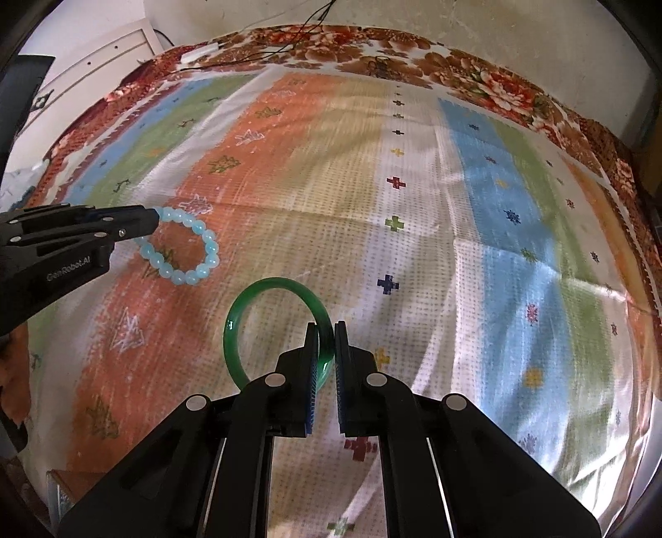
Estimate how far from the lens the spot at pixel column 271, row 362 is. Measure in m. 0.153 m.
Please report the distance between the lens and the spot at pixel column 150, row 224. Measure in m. 0.138 m.
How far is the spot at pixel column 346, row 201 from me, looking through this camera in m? 0.222 m.
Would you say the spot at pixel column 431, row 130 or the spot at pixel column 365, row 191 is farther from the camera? The spot at pixel column 431, row 130.
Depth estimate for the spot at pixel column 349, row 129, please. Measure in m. 0.292 m.
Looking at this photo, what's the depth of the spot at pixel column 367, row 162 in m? 0.254 m.
